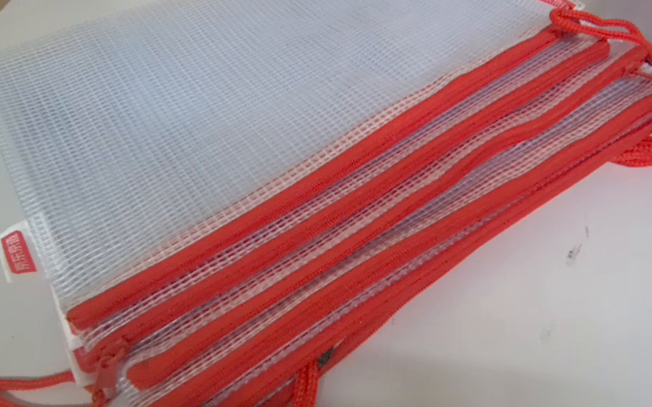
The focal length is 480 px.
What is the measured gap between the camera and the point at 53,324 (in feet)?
0.597

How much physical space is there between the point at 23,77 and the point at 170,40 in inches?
2.88

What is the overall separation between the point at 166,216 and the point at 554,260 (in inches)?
5.89

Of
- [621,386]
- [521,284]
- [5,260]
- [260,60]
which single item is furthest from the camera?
[260,60]

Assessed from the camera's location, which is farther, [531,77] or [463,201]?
[531,77]

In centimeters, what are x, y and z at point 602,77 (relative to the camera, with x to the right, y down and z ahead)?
(11.8, -5.0, 19.6)

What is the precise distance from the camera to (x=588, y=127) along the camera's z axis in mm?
186

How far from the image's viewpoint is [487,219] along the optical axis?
17.0 centimetres

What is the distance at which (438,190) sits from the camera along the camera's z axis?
176 mm

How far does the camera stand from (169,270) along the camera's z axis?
0.546 feet

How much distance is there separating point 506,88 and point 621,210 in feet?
0.221

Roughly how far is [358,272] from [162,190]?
0.298 ft

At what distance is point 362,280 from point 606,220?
0.354 ft

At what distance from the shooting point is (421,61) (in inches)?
9.15

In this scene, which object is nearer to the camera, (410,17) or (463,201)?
(463,201)

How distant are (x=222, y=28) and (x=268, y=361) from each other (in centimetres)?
18.7

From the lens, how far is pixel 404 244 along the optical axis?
0.534 ft

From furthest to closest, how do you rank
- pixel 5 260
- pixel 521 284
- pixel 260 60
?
1. pixel 260 60
2. pixel 5 260
3. pixel 521 284

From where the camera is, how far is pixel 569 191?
7.69 inches

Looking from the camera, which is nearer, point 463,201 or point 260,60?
point 463,201

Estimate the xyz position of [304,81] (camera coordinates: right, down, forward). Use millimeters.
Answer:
(-9, -54, 235)

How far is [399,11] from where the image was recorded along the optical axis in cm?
26.3

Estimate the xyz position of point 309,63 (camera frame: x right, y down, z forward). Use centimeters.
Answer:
(-0.7, -6.4, 24.4)
